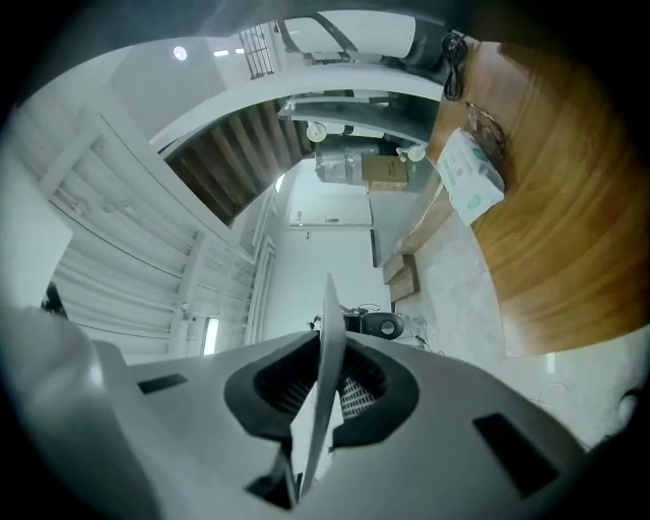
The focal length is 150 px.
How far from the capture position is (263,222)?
2.920m

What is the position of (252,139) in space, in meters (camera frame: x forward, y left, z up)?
(1.693, 1.005, 1.642)

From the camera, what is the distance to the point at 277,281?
10.048 ft

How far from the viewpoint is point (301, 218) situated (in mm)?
3587

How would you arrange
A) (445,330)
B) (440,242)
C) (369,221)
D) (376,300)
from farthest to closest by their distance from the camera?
(369,221) > (376,300) > (440,242) > (445,330)

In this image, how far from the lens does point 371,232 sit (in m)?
3.279

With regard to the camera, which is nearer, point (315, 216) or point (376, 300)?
point (376, 300)

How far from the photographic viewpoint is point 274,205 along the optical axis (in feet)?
11.479

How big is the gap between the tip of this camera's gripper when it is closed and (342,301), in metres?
2.788

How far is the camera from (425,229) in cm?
139.9

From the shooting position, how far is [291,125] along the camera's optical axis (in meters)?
1.934

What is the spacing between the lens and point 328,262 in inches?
122.27

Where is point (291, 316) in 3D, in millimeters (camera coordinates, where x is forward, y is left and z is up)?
(2758, 625, -1088)

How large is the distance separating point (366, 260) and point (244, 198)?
2472 mm

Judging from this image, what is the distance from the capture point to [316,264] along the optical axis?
3119 millimetres

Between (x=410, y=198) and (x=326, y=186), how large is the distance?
9.307 feet

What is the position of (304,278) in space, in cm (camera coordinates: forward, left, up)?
(302.7, 42.0, -40.4)

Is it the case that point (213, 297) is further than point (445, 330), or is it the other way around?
point (213, 297)

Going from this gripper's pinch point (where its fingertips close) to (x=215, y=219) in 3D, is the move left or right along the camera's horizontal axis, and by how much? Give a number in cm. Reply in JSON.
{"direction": "left", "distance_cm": 144.1}

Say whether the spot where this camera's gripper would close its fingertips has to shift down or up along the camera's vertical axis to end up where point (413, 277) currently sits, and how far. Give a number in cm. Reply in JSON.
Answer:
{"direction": "down", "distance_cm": 19.6}

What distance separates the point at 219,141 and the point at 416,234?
2.556 meters

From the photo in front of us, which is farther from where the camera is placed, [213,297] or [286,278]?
[286,278]

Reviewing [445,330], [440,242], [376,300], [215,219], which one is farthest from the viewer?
[376,300]

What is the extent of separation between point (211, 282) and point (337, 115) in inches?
96.68

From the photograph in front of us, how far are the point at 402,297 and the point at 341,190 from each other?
294.7 cm

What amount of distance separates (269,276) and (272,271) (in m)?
0.148

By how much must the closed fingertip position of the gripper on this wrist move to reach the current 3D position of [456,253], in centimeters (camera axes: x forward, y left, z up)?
(99.5, -114.9, 9.8)
